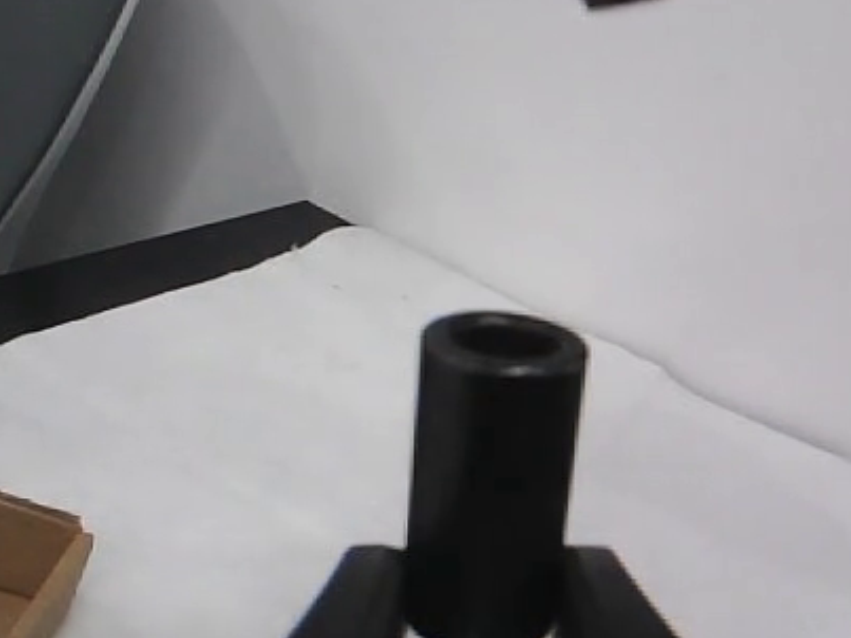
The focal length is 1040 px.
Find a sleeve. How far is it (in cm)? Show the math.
Position in the image: (497, 478)
Opposite edges: (413, 476), (568, 491)
Apparent size = √((568 - 413)² + (491 - 476)²) = 156 px
Actual size ≈ 1.7 cm
Depth = focal length · actual size / apparent size = 1040 · 1.7 / 156 = 11.3 cm
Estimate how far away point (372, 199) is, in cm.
86.8
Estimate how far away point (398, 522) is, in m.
0.54
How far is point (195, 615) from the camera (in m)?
0.44
